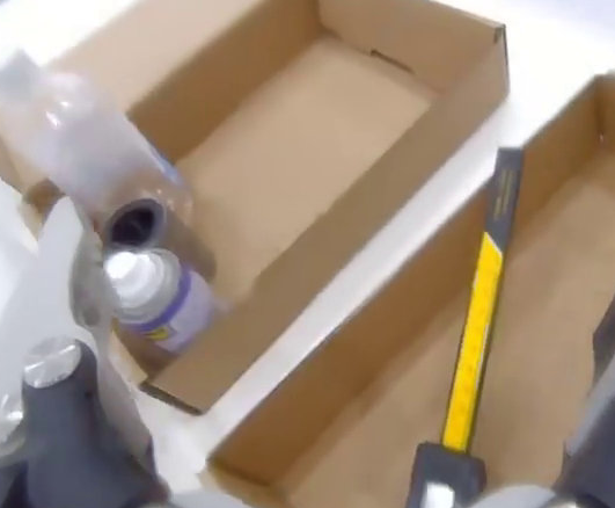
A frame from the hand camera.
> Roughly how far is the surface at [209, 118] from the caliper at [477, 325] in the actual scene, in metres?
0.318
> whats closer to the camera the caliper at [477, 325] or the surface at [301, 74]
caliper at [477, 325]
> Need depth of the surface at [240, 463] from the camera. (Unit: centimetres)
30.0
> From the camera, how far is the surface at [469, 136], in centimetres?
39.7
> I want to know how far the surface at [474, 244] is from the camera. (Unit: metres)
0.323
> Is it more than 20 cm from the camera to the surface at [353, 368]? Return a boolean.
true
